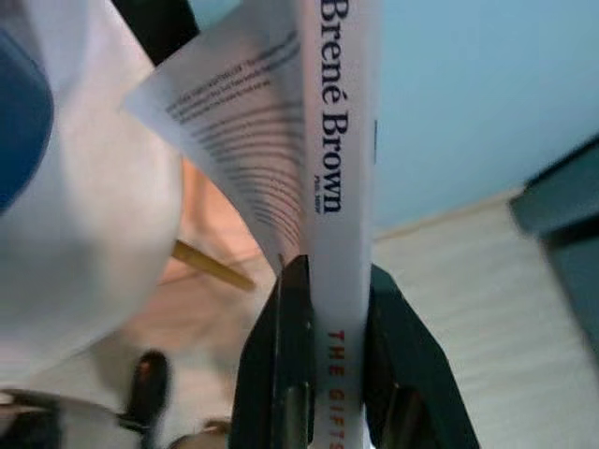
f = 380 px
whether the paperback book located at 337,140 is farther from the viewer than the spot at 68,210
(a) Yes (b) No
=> (b) No
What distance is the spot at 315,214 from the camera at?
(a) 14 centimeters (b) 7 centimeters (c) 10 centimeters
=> (b) 7 centimeters
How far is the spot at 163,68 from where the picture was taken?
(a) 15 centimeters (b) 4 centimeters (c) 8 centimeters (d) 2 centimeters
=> (a) 15 centimeters
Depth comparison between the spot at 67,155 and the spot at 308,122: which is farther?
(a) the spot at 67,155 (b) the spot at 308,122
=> (a) the spot at 67,155
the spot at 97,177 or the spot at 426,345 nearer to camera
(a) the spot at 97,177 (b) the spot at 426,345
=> (b) the spot at 426,345
